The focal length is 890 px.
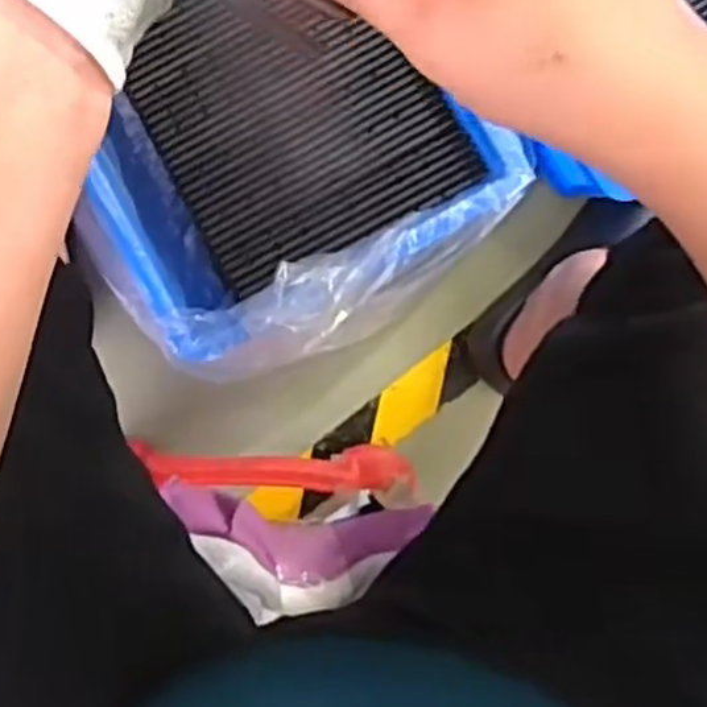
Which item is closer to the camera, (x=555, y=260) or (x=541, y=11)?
(x=541, y=11)

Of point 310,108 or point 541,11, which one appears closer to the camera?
point 541,11

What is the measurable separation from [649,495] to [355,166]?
1.125ft

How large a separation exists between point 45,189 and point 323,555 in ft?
1.214

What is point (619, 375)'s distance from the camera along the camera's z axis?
0.473 meters

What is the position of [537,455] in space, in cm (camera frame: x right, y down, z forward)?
(8.7, 4.6, 49.9)

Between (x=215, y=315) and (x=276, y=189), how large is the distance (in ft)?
0.389

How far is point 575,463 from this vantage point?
0.490 meters

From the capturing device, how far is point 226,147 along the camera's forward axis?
0.704 meters

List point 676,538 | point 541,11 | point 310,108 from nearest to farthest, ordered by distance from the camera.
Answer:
point 541,11, point 676,538, point 310,108

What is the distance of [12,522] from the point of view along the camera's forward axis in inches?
14.33

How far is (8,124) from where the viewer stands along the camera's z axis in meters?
0.236

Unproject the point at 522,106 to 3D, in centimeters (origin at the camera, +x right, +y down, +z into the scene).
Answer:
(4.5, -6.7, 24.3)

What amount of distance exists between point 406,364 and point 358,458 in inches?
3.76

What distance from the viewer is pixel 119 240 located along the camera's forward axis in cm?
66.1

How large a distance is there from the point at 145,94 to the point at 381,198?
21.0 centimetres

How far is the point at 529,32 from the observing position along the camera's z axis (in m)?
0.228

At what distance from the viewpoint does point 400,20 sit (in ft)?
0.799

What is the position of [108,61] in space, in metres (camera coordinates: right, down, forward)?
(-0.074, -0.088, 0.253)

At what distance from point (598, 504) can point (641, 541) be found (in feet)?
0.077

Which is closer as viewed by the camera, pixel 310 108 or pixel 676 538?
pixel 676 538

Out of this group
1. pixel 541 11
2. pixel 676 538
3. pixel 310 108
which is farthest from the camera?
pixel 310 108

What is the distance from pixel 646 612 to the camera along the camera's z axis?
460 millimetres
